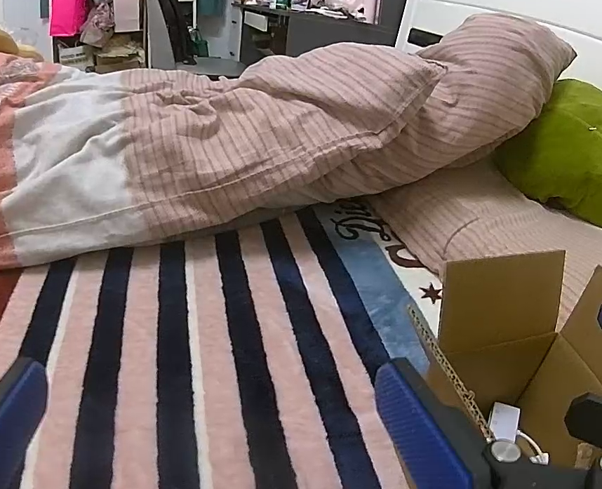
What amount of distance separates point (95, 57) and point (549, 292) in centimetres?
268.1

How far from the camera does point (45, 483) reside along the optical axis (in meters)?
0.239

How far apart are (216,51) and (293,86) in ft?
7.634

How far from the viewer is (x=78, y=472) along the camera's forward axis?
0.841 ft

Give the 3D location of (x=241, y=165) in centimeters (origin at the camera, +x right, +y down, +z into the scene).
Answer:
(-6.9, -9.3, 49.9)

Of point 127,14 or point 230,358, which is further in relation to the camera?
point 127,14

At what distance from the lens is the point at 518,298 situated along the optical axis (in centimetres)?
30.2

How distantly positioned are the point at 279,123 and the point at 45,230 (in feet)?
1.038

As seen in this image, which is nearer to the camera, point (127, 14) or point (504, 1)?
point (504, 1)

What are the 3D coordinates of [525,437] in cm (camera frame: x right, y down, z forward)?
(22.2, 17.7, 33.9)

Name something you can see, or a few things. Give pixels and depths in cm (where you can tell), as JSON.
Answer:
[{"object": "rumpled duvet", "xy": [74, 146], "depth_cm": 46.6}, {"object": "green plush pillow", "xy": [586, 159]}, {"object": "striped blanket", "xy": [144, 398], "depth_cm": 33.4}]

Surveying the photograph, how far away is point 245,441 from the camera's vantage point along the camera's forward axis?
319mm

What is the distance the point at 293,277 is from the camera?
526mm

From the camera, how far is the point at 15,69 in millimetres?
561

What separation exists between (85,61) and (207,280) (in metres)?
2.379

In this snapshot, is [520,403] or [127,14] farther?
[127,14]

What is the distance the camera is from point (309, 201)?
24.58 inches

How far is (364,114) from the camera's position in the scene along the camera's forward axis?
0.519 meters
